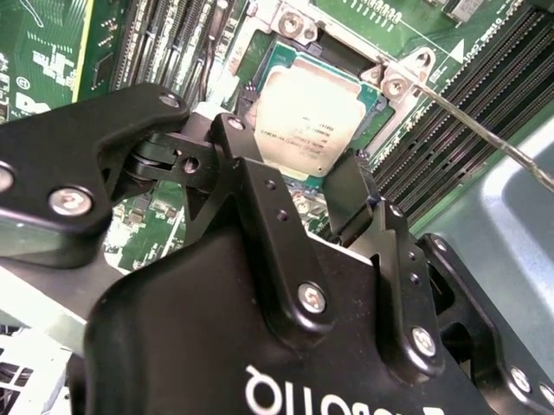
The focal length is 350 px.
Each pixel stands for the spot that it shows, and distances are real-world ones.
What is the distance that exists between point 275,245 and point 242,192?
0.021m

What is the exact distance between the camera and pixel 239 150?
4.17 inches

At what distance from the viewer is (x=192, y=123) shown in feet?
0.400

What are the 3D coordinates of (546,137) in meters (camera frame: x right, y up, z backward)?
(0.117, 0.030, -0.146)

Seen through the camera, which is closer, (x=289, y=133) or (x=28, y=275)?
(x=28, y=275)

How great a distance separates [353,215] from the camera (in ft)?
0.441

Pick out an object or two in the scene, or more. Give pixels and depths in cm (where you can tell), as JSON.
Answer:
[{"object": "chip", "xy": [312, 108], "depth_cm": 13.9}, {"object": "thin steel wire lever", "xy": [476, 126]}]

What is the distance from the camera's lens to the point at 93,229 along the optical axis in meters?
0.063

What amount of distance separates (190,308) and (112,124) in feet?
0.176

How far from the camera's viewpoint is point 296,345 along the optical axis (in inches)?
2.53

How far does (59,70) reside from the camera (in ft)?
0.457

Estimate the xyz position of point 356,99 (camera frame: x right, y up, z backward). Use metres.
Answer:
(0.032, 0.042, -0.137)

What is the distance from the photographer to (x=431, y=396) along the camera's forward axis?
0.236ft

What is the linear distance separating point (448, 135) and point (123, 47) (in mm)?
137

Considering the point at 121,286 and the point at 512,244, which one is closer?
the point at 121,286

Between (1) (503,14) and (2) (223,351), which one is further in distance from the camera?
(1) (503,14)

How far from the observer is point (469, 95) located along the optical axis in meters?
0.137

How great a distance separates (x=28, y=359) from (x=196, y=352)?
0.745 feet
